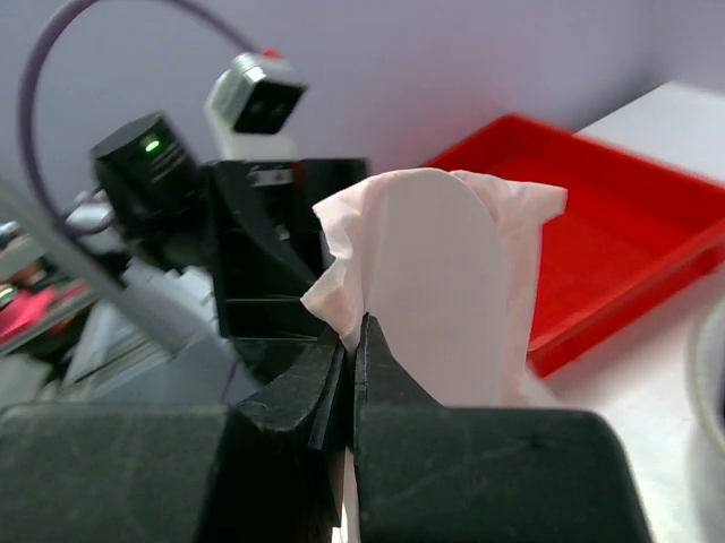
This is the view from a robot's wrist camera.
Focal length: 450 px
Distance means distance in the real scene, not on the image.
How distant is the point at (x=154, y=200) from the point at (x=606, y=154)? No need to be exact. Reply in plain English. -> distance from the point at (x=606, y=154) to the point at (x=154, y=200) is roughly 554 millimetres
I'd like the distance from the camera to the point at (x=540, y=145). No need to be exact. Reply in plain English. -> Along the camera's viewing axis, the point at (x=540, y=145) is 725 millimetres out.
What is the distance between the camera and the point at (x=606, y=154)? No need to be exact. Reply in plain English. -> By my estimate, the point at (x=606, y=154) is 590 millimetres from the camera.
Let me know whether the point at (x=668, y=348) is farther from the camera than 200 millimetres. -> Yes
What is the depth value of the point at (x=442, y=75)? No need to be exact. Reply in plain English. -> Relative to the camera, the point at (x=442, y=75) sits at a depth of 722 millimetres.
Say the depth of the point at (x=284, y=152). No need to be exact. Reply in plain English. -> The point at (x=284, y=152) is at a depth of 309 millimetres.
